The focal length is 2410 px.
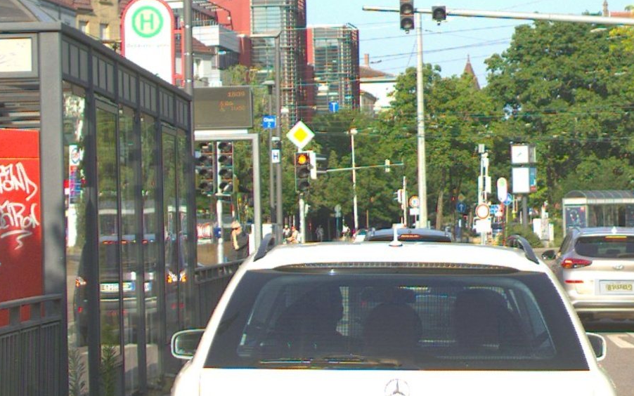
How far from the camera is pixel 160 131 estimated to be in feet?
61.9

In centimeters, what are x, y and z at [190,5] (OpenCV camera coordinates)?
(-130, -196, 2482)

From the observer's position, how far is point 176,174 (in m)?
20.2

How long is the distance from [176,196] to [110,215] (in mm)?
4026

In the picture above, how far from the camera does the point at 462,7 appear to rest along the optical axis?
45.0m

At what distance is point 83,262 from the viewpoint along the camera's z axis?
48.4 ft

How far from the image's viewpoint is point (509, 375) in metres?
8.18

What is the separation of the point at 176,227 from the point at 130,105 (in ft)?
9.48

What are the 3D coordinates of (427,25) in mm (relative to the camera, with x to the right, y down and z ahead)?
(2072, -3210, 45155)

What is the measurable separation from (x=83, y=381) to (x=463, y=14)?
31.0 meters

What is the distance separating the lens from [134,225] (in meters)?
17.3

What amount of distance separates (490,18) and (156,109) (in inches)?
1051

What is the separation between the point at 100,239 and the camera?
1583 centimetres

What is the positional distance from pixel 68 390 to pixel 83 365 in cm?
57

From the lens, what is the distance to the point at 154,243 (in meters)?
18.8

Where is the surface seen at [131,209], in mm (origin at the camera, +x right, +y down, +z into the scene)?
(-1317, 82, 17174)

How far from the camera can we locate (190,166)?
2137cm
